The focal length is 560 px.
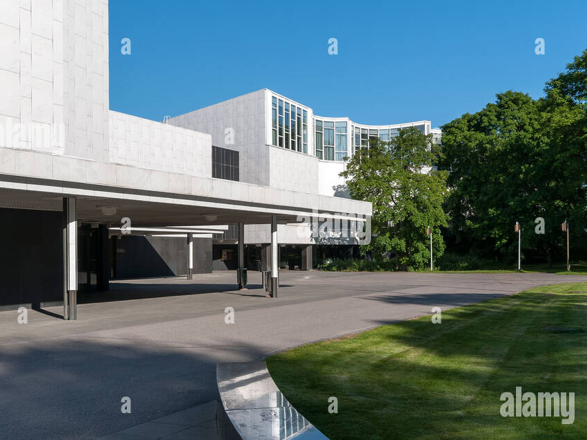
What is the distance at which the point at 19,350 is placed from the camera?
11759 millimetres

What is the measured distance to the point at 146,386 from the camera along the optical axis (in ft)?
27.6

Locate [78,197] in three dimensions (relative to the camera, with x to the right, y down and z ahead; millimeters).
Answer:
(-6472, -650, 17454)

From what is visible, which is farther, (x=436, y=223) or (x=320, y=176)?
(x=320, y=176)

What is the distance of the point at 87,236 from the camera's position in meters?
29.1

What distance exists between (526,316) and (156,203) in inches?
502

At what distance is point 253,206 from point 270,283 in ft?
14.1

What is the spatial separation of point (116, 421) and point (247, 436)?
317 centimetres

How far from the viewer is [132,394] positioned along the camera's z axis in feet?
26.2

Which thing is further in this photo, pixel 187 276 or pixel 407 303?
pixel 187 276

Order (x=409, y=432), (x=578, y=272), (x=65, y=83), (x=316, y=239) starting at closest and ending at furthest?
(x=409, y=432), (x=65, y=83), (x=578, y=272), (x=316, y=239)

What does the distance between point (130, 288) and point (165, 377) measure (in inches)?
975

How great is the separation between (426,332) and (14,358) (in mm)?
8892

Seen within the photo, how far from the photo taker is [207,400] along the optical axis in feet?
24.6

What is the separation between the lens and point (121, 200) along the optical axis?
60.2ft

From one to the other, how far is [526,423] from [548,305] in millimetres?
14770

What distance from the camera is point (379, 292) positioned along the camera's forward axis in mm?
27583

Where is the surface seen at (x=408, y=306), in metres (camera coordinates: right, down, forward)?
(4.19, 3.14, 19.75)

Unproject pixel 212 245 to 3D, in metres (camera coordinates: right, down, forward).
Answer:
(-8.99, 2.96, 63.15)

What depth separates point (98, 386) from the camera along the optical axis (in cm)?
848

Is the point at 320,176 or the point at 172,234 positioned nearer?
the point at 172,234

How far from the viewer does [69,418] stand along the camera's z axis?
6.82m

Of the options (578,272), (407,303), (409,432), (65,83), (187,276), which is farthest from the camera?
(187,276)
